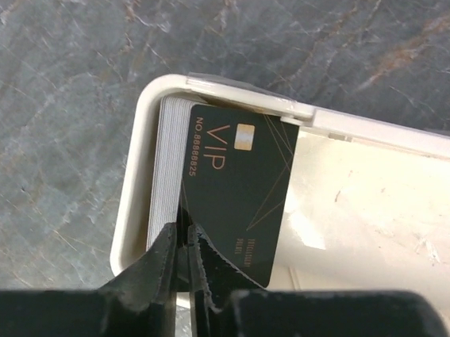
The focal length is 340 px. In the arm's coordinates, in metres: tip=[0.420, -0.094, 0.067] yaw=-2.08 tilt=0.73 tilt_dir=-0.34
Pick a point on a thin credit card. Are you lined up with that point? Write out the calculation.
Thin credit card: at (240, 146)
Spot straight below the gripper: (199, 201)
Error right in the image ≈ 0.024 m
Error up in the image ≈ 0.035 m
Image right, in the arm's axes = (cos(yaw), sin(yaw)) = (cos(-2.08), sin(-2.08)) = (-0.487, -0.873)
Image up, in the arm's axes = (-sin(yaw), cos(yaw)) = (0.873, -0.487)
Move = error right * image right + error up * image up = 0.024 * (-0.487, -0.873) + 0.035 * (0.873, -0.487) = (0.019, -0.038) m
Target = tip + move = (0.420, -0.094) + (0.019, -0.038) = (0.439, -0.132) m
Length of the move = sqrt(0.019^2 + (-0.038)^2) = 0.042 m
Lined up (within 0.02 m)? 0.042 >= 0.02, so no
